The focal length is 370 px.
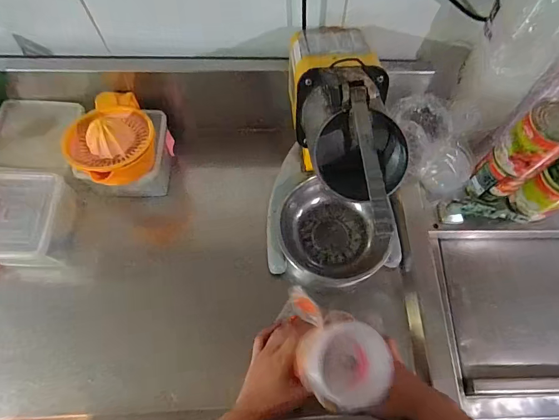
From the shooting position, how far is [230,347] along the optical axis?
747 millimetres

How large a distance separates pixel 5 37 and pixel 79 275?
0.413 metres

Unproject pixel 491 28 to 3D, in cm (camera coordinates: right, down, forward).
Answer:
(31.5, -26.9, 53.8)

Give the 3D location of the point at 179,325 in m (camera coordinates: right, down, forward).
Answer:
(-0.194, 0.225, 0.743)

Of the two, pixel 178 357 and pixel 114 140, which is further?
pixel 178 357

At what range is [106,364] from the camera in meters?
0.685

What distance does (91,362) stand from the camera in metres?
0.677

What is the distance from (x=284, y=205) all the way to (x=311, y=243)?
3.59 inches

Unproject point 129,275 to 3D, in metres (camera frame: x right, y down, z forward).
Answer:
(-0.285, 0.126, 0.735)

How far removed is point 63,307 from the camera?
68.1 centimetres

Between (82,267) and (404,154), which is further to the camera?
(82,267)

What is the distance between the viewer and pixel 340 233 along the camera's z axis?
2.315 feet

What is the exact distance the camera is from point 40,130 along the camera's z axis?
0.650 metres

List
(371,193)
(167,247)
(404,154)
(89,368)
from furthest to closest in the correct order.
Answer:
(167,247)
(89,368)
(404,154)
(371,193)

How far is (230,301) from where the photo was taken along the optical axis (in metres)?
0.776

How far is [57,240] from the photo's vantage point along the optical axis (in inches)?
26.69

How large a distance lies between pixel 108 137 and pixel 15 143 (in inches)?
7.30

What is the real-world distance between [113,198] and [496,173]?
27.84 inches

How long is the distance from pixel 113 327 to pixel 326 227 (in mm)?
435

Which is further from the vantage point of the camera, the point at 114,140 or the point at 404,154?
the point at 114,140

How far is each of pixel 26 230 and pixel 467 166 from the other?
77.6 centimetres

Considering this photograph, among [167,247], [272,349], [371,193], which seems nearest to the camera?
[371,193]

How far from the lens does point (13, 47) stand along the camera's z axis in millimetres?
648
